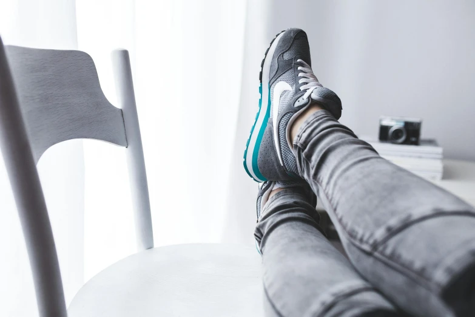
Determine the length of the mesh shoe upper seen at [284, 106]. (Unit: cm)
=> 25.4 centimetres.
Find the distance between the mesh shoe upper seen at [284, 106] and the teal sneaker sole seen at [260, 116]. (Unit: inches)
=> 3.1 inches.
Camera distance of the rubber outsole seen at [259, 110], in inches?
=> 42.8 inches.
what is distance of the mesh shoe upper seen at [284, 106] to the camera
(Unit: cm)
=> 99.7 centimetres.
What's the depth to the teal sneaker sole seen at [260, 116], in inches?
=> 42.0 inches.
